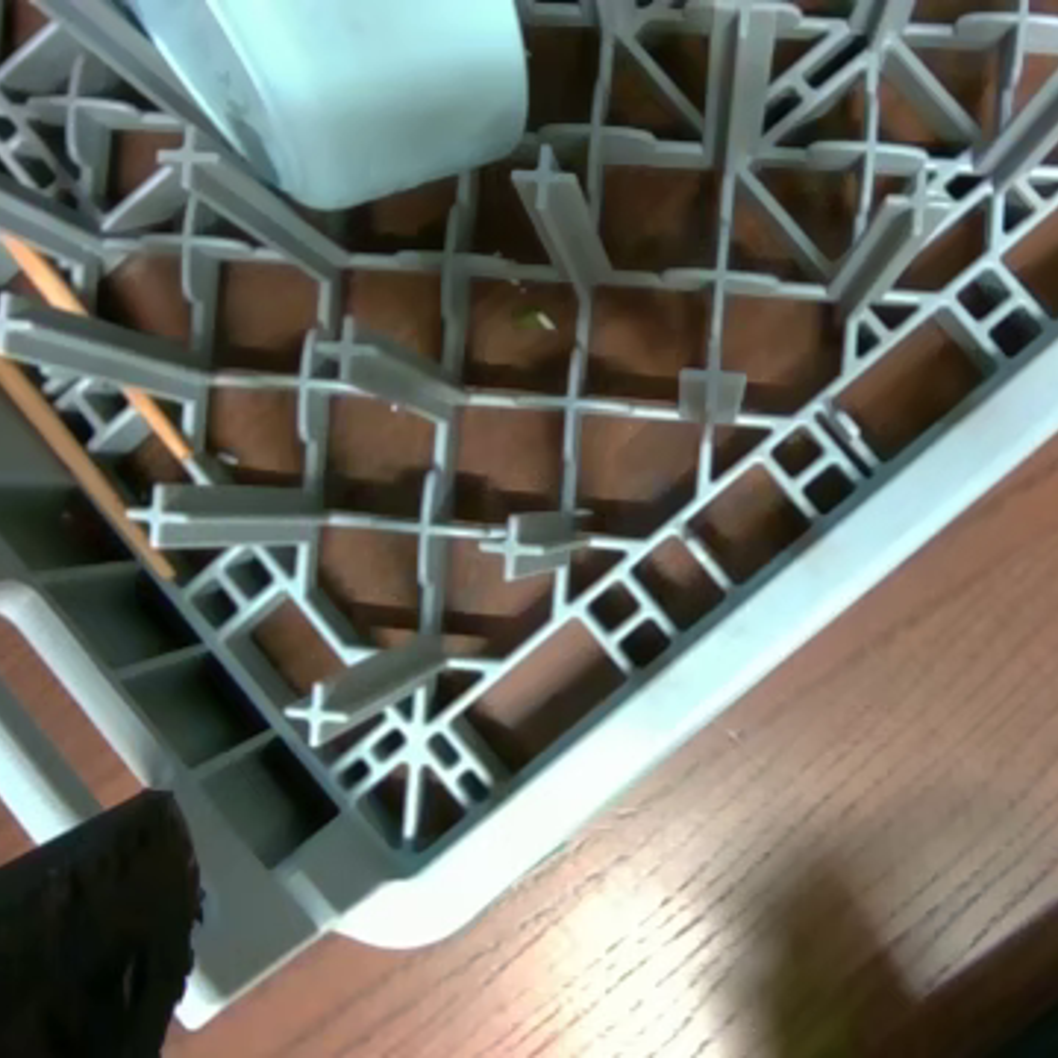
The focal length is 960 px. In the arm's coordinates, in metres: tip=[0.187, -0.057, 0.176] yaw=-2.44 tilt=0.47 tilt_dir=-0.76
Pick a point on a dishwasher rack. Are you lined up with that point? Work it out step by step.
Dishwasher rack: pixel (683, 589)
Spot straight below the gripper: (679, 676)
Offset right in the picture ≈ 0.001 m
Offset up in the picture ≈ 0.023 m
Picture right, in the arm's axes = (cos(yaw), sin(yaw)) = (cos(-2.44), sin(-2.44)) = (-0.764, -0.645)
Picture up, in the arm's axes = (-sin(yaw), cos(yaw)) = (0.645, -0.764)
Move = offset right × picture right + offset up × picture up = 0.001 × (-0.764, -0.645) + 0.023 × (0.645, -0.764) = (0.014, -0.018) m
New position = tip + move = (0.187, -0.057) + (0.014, -0.018) = (0.201, -0.075) m
Length of the move = √(0.014² + (-0.018)²) = 0.023 m
Lined up (within 0.02 m)? 0.023 ≥ 0.02, so no
